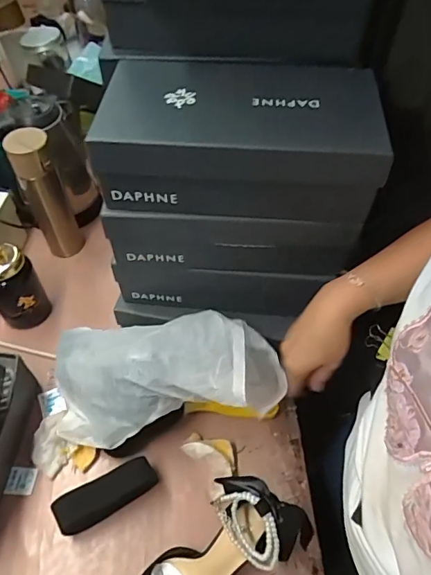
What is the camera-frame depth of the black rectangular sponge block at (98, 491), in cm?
57.4
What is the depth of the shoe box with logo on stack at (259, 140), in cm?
51.8
